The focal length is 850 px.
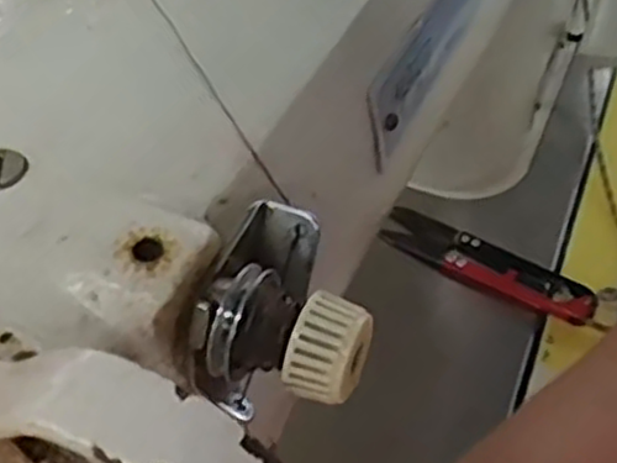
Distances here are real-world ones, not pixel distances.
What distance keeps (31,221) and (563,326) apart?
0.297m

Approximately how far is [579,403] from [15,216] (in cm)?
16.7

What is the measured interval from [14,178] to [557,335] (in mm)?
293

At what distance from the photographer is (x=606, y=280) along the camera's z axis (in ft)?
1.371

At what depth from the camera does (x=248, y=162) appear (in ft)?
0.437

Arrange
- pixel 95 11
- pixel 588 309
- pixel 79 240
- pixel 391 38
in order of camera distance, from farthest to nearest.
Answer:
pixel 588 309 → pixel 391 38 → pixel 95 11 → pixel 79 240

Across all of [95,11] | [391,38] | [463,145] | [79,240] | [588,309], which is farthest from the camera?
[463,145]

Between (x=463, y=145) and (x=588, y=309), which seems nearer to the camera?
(x=588, y=309)

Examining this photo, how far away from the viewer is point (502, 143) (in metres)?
0.437

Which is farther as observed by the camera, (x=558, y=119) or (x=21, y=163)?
(x=558, y=119)

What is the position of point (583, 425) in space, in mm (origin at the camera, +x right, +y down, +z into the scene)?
(74, 52, 228)

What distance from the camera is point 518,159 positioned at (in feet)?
1.457

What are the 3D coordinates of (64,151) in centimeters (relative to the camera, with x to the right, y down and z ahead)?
(-3.6, -1.2, 12.8)

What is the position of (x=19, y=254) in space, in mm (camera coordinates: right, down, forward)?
(-39, 3, 116)

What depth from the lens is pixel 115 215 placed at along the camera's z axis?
12.0 centimetres

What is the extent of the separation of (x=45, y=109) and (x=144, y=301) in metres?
0.039

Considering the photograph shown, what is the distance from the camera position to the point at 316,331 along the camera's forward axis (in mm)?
109

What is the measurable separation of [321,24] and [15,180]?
6.1cm

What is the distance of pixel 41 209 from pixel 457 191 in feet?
1.084

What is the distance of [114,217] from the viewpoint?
0.394 ft

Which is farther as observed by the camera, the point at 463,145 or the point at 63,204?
the point at 463,145

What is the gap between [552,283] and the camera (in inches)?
15.04

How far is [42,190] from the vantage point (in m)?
0.123
